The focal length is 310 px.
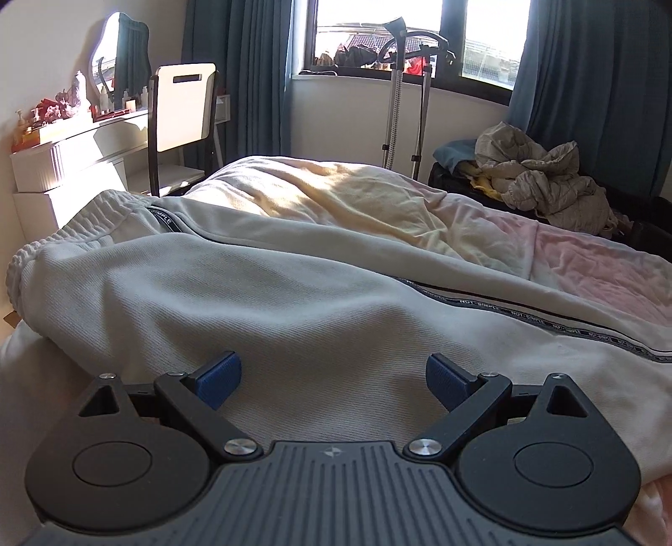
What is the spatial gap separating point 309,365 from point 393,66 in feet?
4.480

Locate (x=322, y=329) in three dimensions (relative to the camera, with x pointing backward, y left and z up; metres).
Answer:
(-0.192, 0.006, -0.030)

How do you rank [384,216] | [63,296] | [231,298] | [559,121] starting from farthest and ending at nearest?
[559,121]
[384,216]
[231,298]
[63,296]

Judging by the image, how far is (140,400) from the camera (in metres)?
0.082

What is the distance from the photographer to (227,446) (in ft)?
0.201

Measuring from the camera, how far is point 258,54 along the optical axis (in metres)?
1.344

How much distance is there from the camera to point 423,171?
4.975 feet

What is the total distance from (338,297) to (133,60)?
1707 mm

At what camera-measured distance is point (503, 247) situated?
397 mm

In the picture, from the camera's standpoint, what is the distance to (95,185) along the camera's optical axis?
31.64 inches

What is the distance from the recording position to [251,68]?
1.394 metres

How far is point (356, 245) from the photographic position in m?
0.287

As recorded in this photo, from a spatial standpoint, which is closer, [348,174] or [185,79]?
[348,174]

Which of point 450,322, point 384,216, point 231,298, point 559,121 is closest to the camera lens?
point 231,298

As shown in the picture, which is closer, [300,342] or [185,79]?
[300,342]

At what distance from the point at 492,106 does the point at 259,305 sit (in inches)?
68.18

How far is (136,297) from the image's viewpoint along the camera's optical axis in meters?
0.149

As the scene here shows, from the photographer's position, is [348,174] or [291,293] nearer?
[291,293]

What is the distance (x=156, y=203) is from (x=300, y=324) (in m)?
0.193

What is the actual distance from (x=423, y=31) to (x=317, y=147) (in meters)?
0.901

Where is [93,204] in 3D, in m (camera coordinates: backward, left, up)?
(-0.205, 0.203, 0.064)

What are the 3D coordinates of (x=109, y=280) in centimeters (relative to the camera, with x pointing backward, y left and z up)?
(-14.6, 12.6, 0.0)

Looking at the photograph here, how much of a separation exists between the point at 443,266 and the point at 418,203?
19.4 centimetres
